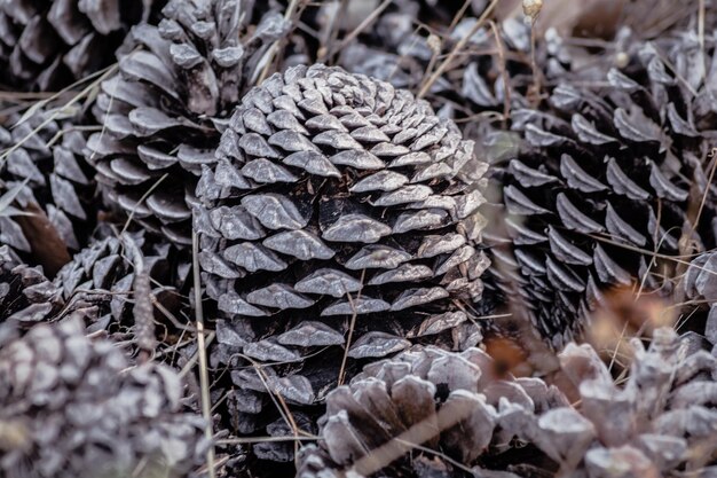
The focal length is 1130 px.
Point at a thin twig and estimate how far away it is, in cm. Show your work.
Pixel: (349, 330)
Edge pixels: (339, 385), (363, 269)
Apparent span = √((363 - 339)² + (385 - 269)²) = 118 px
Physical span ≈ 3.1 cm
Distance from the camera = focal length · physical span / apparent span = 1130 · 3.1 / 118 = 29.7 cm
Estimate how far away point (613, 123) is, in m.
0.352
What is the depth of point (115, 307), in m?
0.318
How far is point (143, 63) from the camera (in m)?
0.346
